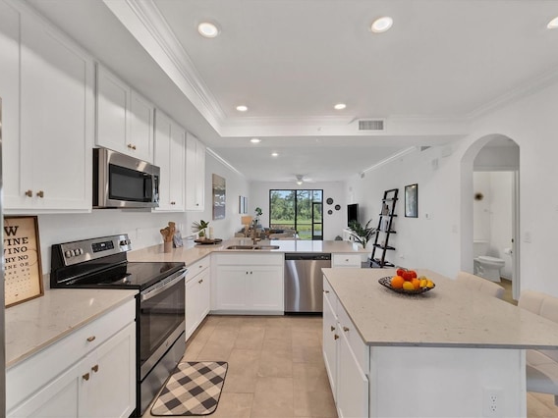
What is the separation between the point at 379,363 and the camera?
106cm

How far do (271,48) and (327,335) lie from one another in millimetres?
2312

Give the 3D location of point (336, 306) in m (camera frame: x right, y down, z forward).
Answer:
(0.39, 0.67, 1.76)

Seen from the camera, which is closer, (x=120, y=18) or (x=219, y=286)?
(x=120, y=18)

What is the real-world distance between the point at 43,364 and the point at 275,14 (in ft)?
7.07

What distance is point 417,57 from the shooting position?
2097 mm

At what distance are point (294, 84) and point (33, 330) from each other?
256cm

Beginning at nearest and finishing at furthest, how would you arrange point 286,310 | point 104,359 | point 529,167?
point 104,359 → point 529,167 → point 286,310

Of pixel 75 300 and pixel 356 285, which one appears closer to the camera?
pixel 75 300

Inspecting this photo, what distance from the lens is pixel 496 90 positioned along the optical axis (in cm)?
270

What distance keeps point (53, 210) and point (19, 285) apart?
46 centimetres

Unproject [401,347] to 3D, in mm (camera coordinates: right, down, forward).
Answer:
(509, 580, 1071)

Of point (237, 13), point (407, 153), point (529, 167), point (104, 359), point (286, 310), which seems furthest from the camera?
point (407, 153)

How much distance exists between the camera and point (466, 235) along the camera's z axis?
11.8 ft

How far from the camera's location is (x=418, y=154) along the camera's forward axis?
15.8 feet

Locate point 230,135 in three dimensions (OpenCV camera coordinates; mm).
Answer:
(-671, -1006, 3518)

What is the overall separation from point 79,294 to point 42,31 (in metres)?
1.44

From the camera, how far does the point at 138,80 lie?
2.00m

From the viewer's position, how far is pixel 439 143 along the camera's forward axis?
392cm

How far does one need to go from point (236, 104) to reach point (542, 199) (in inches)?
128

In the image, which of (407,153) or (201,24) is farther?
(407,153)

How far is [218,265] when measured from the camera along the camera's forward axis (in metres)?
3.34

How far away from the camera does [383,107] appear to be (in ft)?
10.2
